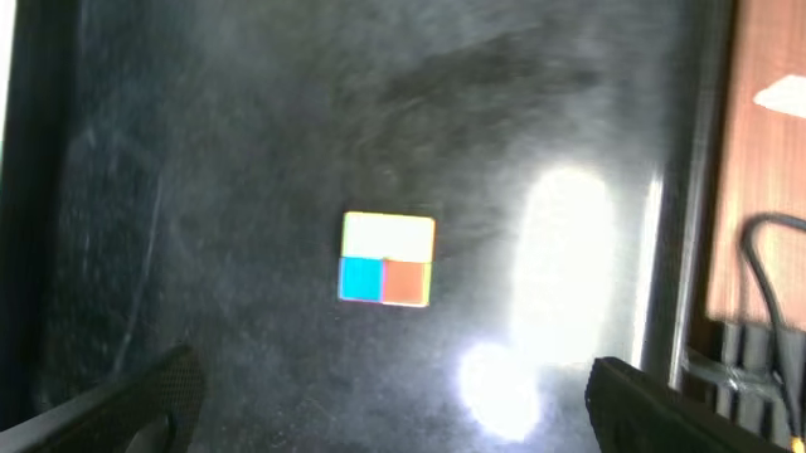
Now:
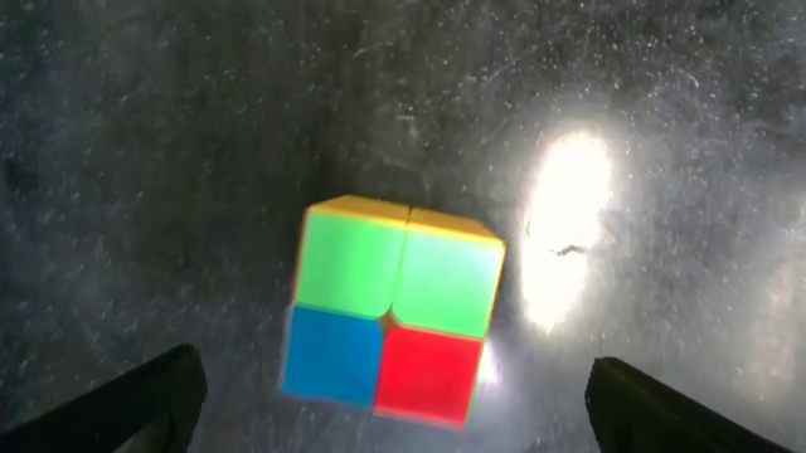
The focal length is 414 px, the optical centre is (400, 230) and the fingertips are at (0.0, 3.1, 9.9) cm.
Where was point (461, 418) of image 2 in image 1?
[421, 302]
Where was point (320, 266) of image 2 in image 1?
[354, 237]
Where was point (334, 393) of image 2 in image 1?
[364, 294]
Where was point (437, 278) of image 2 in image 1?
[405, 238]
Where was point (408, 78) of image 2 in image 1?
[387, 151]
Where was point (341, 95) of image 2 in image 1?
[354, 163]
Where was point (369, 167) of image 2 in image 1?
[373, 198]
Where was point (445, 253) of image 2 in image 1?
[407, 226]
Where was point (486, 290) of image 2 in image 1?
[429, 240]
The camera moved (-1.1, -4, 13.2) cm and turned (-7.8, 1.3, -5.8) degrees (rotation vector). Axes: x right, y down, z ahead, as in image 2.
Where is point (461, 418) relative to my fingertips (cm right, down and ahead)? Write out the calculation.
Match in image 1: (421, 302)
Lens distortion: small
Without the rotation = (421, 302) rotated by (7.8, -1.3, 5.8) degrees = (407, 246)
Parallax in y = 246 - 418 = -172 px
Pixels from centre = 246 - 230 = 16 px
Depth = (focal length * move down - pixels from centre * move ahead) / parallax = (414 * (-4) - 16 * 13.2) / (-172) = (-1656 - 211.2) / (-172) = -1867.2 / (-172) = 10.9 cm
Right of the camera = (x - centre x) * depth / focal length = (461 - 400) * 10.9 / 414 = 1.6 cm
Down from the camera = (y - centre y) * depth / focal length = (418 - 230) * 10.9 / 414 = 4.9 cm
Offset = (right, down, depth) - fingertips = (1.6, 4.9, 10.9) - (0.0, 3.1, 9.9) = (1.6, 1.8, 1.0) cm
Between the fingers? no
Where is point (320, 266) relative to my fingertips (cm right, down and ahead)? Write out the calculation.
Match in image 1: (354, 237)
Lens distortion: small
Without the rotation = (354, 237) rotated by (7.8, -1.3, 5.8) degrees = (346, 175)
Parallax in y = 175 - 266 = -91 px
Pixels from centre = 175 - 230 = -55 px
Depth = (focal length * move down - pixels from centre * move ahead) / parallax = (414 * (-4) - (-55) * 13.2) / (-91) = (-1656 - (-726)) / (-91) = -930 / (-91) = 10.2 cm
Right of the camera = (x - centre x) * depth / focal length = (320 - 400) * 10.2 / 414 = -2.0 cm
Down from the camera = (y - centre y) * depth / focal length = (266 - 230) * 10.2 / 414 = 0.9 cm
Offset = (right, down, depth) - fingertips = (-2.0, 0.9, 10.2) - (0.0, 3.1, 9.9) = (-2.0, -2.2, 0.3) cm
Between the fingers? maybe
